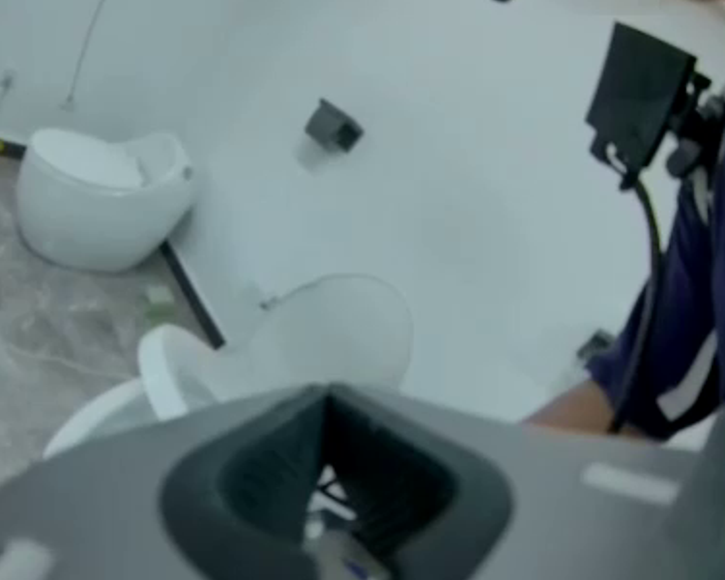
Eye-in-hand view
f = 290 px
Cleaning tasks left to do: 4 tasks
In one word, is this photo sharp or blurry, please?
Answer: Blurry
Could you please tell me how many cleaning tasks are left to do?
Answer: 4 tasks
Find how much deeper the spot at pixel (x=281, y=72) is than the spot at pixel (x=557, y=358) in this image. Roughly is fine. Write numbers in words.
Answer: twenty-seven centimetres
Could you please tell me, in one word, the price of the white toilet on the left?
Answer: Unknown
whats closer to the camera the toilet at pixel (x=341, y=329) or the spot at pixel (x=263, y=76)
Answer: the toilet at pixel (x=341, y=329)
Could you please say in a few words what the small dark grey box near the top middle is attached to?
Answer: The white wall
